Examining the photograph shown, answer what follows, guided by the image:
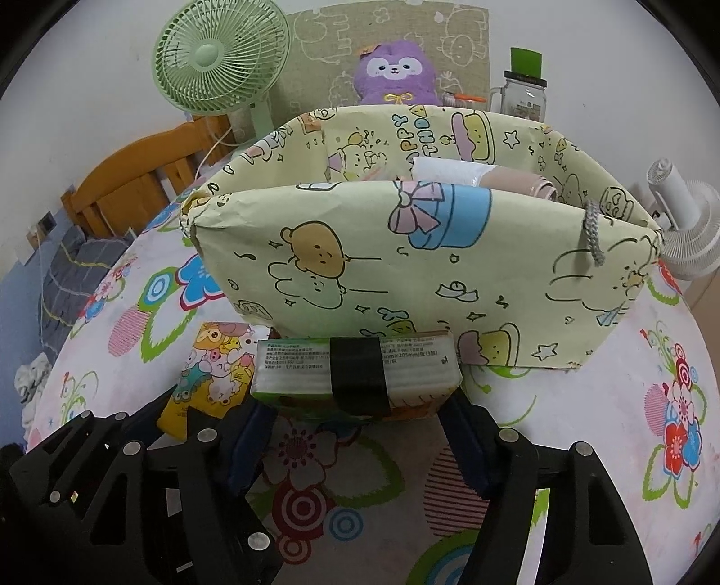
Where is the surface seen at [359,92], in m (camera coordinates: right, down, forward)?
(0.003, -0.362, 0.362)

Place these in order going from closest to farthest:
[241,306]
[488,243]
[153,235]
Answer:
[488,243], [241,306], [153,235]

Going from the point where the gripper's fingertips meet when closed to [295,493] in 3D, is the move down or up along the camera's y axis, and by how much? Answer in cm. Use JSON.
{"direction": "down", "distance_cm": 5.0}

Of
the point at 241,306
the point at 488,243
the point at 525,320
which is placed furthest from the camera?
the point at 241,306

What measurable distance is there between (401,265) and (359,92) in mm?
444

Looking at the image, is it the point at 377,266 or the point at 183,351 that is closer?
the point at 377,266

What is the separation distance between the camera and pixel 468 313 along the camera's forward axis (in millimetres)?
98

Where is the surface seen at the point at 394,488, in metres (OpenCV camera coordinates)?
(0.016, 0.081, 0.105)

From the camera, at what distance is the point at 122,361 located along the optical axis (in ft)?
0.544

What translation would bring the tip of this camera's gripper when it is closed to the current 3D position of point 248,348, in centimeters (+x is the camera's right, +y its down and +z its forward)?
(-5.6, -1.7, 0.1)

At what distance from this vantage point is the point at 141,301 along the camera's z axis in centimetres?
20.9

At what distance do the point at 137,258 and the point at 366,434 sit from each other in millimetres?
337

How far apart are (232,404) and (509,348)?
130 mm

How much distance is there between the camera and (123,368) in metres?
0.161

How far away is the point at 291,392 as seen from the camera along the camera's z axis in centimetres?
8.7

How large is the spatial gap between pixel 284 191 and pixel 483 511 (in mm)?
149

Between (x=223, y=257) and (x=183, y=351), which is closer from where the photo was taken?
(x=223, y=257)

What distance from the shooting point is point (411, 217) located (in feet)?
0.231

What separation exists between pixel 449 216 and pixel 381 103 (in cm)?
39.2

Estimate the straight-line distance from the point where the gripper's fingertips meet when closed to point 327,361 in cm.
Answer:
4.3

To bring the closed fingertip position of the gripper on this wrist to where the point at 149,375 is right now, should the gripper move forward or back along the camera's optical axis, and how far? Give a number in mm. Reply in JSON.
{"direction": "forward", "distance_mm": 27}

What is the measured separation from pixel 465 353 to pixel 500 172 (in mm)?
91

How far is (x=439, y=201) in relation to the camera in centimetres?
6.6

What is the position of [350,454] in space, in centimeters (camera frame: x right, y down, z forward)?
(-0.3, 6.9, 11.7)

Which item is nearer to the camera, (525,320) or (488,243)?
(488,243)

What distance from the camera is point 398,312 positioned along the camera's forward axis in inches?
4.12

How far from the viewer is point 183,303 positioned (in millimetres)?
197
